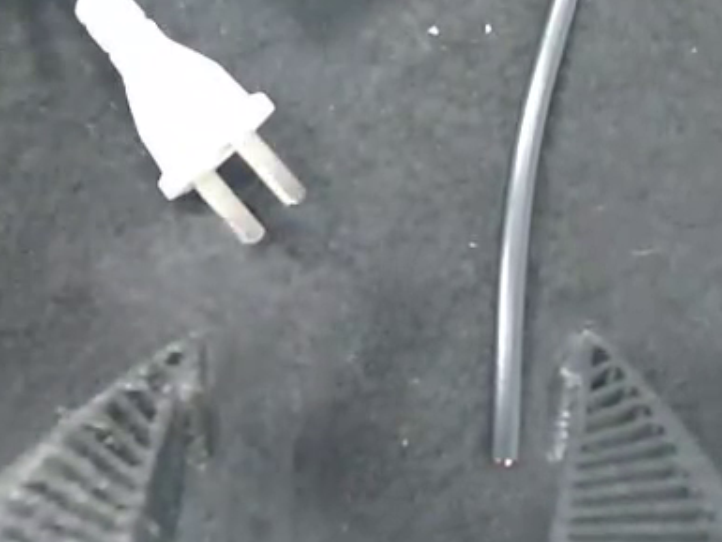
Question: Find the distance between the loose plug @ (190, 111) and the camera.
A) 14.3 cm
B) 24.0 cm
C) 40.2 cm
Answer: A

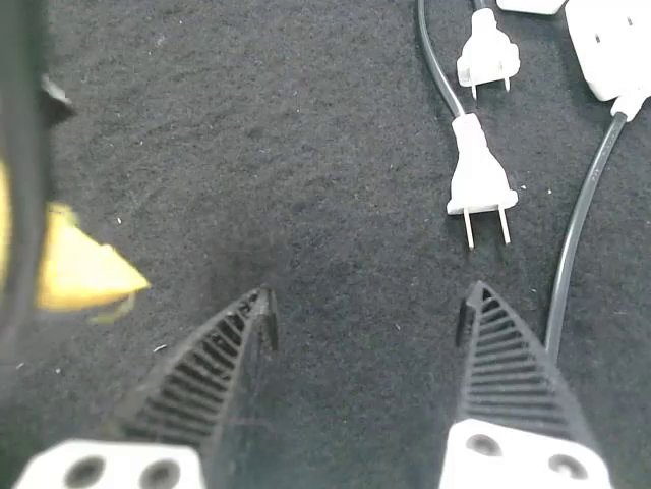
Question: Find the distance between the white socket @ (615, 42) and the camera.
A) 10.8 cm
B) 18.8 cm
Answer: B

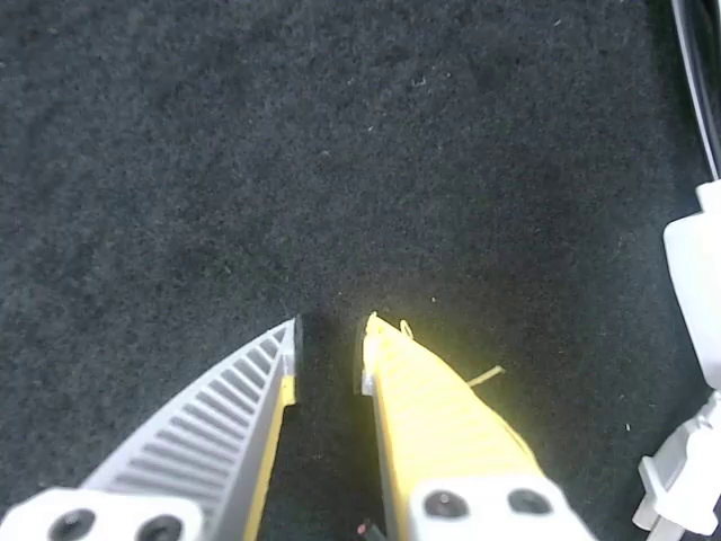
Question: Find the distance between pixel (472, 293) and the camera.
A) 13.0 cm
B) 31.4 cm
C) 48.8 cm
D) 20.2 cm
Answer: A

